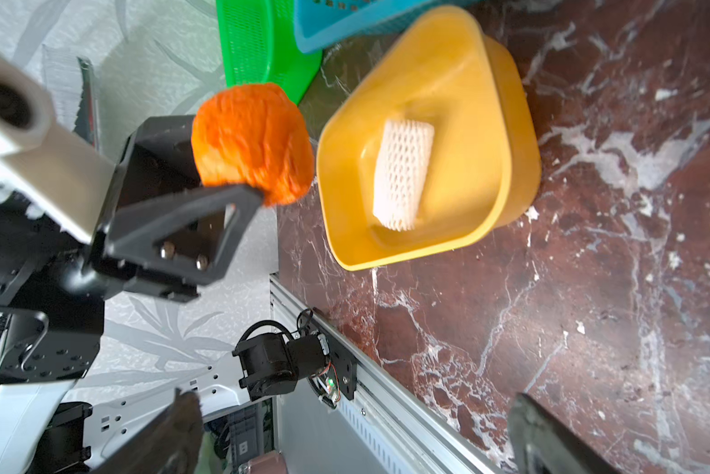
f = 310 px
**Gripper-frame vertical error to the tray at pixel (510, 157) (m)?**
up by 0.042

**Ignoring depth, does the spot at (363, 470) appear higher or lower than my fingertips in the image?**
lower

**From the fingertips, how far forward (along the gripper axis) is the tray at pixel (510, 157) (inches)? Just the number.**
4.7

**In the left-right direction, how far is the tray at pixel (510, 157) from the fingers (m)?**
right by 0.093

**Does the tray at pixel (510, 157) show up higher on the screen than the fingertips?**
yes

